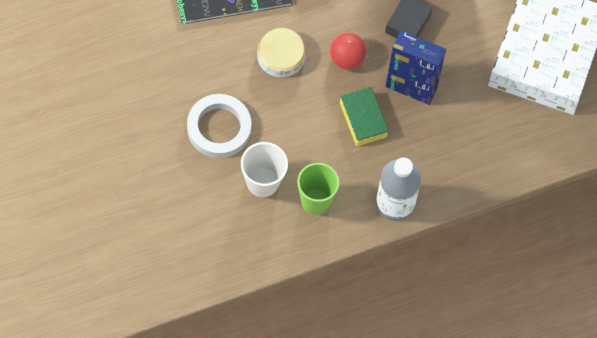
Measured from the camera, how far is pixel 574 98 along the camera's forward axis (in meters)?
4.548

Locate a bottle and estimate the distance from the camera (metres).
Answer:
(398, 189), 4.395 metres

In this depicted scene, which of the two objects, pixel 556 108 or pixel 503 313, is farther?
pixel 503 313

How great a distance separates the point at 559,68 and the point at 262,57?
0.520 meters

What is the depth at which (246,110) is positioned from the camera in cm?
455.1

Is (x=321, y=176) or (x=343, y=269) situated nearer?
(x=321, y=176)

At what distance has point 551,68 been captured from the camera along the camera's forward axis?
456.7 centimetres

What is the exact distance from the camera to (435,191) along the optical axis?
178.57 inches

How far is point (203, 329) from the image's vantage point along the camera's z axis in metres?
5.118

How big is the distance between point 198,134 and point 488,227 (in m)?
0.906

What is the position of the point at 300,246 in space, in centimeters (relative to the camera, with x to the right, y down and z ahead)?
(0.3, 13.2, 448.7)

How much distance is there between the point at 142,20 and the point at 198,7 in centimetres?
10.2

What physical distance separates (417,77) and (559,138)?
0.281m

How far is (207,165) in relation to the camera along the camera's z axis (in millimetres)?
4535

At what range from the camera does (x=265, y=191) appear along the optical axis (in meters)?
4.475

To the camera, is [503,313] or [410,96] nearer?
[410,96]

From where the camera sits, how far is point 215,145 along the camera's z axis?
4.524 metres

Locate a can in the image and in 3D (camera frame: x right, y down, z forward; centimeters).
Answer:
[281, 52], at (-3.0, -20.4, 458.4)

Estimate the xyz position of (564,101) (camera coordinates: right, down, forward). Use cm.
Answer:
(46.5, -11.9, 456.3)
